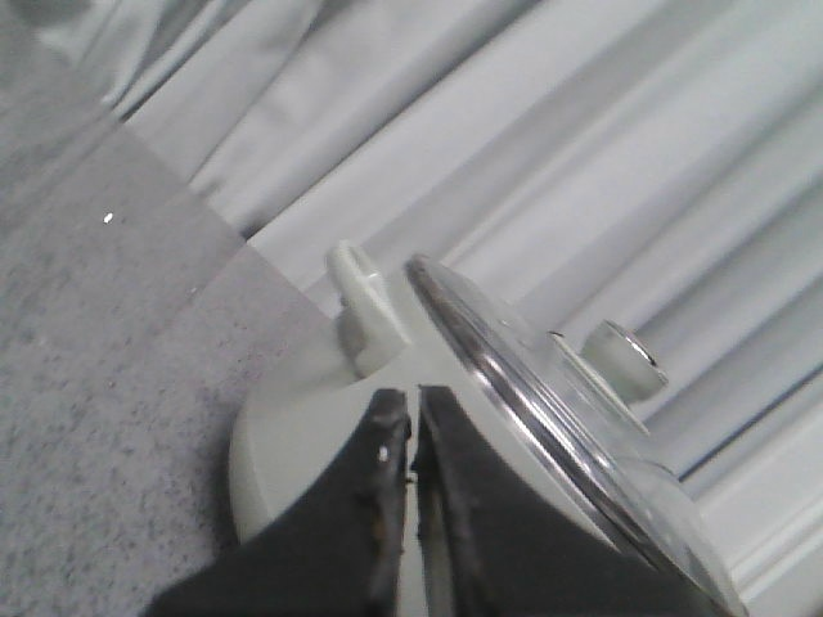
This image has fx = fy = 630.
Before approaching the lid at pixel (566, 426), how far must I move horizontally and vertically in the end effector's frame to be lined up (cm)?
It's 6.0 cm right and 6.3 cm down in the gripper's frame.
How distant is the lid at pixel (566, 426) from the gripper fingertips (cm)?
That's about 13.8 cm.
